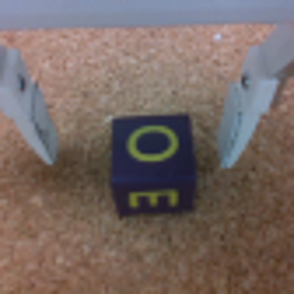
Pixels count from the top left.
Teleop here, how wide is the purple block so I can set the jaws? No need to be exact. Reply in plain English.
That'd be about 32 mm.
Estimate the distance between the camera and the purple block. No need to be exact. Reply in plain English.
146 mm.
